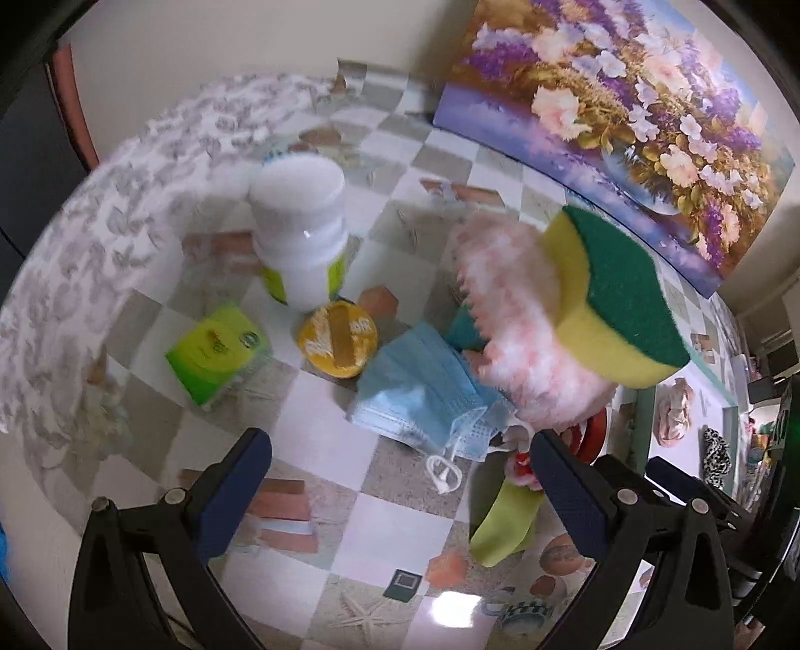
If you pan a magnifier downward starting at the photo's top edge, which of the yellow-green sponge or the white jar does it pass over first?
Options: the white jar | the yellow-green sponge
the white jar
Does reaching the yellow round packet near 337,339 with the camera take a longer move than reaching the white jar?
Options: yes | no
yes
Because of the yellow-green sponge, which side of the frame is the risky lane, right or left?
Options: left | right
right
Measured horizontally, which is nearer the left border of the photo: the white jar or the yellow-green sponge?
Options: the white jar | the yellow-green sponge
the white jar
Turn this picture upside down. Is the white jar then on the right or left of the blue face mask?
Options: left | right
right
